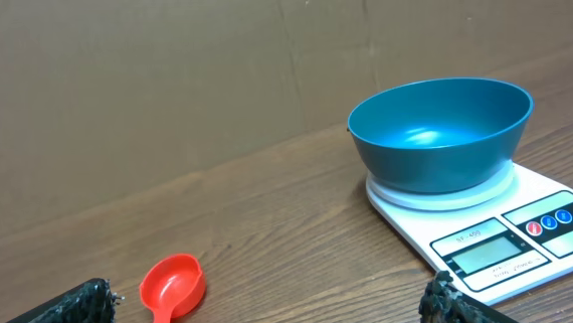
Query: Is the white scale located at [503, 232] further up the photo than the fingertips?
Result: yes
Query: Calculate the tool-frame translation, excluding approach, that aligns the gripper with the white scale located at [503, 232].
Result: 198 millimeters to the right / 89 millimeters down
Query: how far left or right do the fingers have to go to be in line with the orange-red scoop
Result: 104 millimeters to the left
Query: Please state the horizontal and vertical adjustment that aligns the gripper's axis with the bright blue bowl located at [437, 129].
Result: 204 millimeters to the right / 46 millimeters down
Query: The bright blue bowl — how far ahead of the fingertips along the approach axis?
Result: 319 millimeters
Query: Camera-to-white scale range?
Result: 277 millimeters
